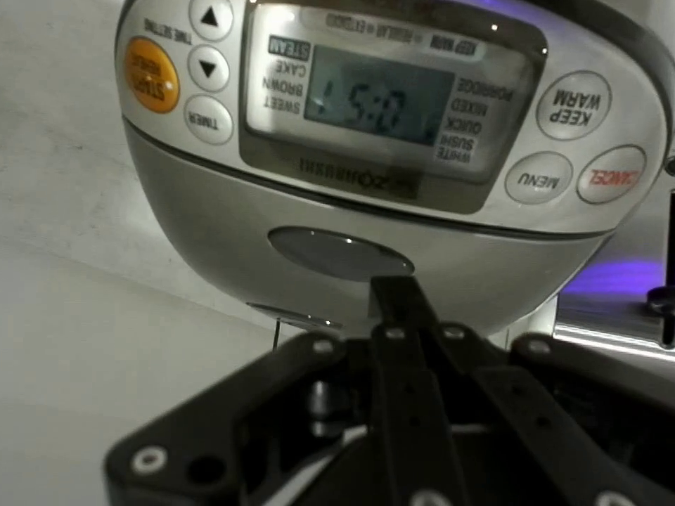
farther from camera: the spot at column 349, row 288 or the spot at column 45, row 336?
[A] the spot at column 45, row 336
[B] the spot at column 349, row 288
A
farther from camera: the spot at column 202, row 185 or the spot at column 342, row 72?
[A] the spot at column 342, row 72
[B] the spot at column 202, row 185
B
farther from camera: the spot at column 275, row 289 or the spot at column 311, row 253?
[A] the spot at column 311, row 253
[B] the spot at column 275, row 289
B
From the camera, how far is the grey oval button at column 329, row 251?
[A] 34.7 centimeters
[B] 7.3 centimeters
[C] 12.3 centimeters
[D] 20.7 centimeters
D
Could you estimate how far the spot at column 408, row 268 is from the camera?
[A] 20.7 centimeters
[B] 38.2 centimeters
A
